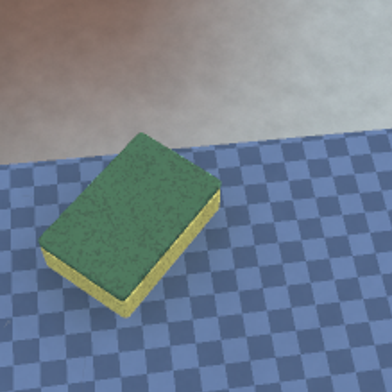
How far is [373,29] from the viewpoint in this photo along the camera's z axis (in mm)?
1719

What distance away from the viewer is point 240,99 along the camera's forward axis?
5.284ft

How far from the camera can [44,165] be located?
46.6 centimetres

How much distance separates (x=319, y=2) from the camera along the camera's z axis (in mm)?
1760

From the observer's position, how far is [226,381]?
15.53 inches
